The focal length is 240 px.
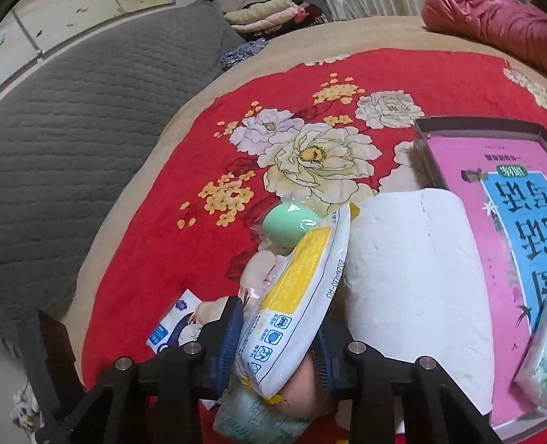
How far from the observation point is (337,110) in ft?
1.144

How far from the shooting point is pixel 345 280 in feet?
0.392

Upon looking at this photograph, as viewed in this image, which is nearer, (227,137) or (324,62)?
(227,137)

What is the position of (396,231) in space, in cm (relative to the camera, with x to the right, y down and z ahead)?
(6.2, 0.4, 10.7)

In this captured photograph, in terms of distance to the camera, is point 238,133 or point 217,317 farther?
point 238,133

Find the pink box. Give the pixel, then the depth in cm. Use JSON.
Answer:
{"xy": [469, 159], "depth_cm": 18.4}

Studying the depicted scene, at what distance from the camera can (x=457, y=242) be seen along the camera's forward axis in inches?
3.62

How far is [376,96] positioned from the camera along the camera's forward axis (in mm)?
331

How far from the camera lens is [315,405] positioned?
0.083 metres

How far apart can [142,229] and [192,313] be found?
217 millimetres

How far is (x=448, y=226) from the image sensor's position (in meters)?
0.098

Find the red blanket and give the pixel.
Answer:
[453, 79]

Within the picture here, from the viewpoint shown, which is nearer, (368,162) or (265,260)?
(265,260)

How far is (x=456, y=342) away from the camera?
6.7 cm

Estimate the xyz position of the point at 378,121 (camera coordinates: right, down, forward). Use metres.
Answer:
(0.150, -0.148, 0.296)

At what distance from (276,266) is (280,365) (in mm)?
92

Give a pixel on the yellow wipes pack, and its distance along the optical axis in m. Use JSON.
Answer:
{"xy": [296, 304], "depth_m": 0.090}

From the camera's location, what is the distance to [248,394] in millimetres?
114

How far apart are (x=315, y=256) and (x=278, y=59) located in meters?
0.879

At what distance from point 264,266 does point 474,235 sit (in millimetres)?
178
